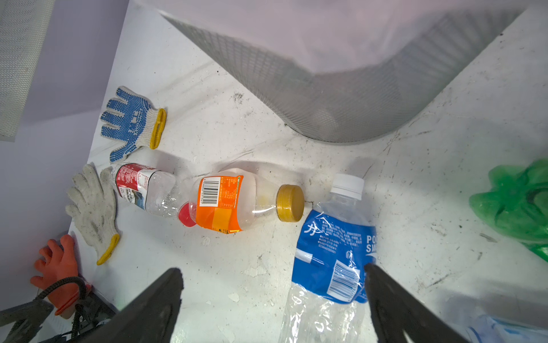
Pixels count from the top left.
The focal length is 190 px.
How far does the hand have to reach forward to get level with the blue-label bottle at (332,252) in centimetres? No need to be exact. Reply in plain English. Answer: Around 7 cm to go.
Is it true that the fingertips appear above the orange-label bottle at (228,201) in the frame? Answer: No.
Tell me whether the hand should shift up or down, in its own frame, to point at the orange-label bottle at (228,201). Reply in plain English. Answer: Go down.
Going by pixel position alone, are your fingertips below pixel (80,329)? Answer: No.
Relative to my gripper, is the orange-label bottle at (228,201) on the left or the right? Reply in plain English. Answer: Confirmed: left.
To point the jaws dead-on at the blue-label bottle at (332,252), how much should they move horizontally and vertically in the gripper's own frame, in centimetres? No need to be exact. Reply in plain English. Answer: Shift 6 cm right and 6 cm down.
